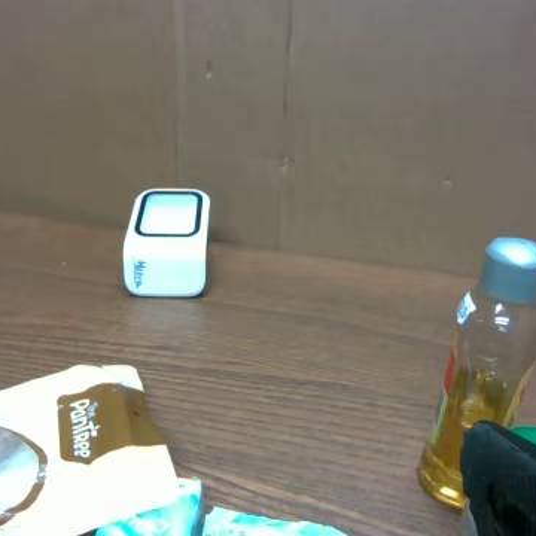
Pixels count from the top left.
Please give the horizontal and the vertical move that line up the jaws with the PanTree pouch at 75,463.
Left 0.094 m / down 0.157 m
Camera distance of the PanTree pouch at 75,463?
0.288 m
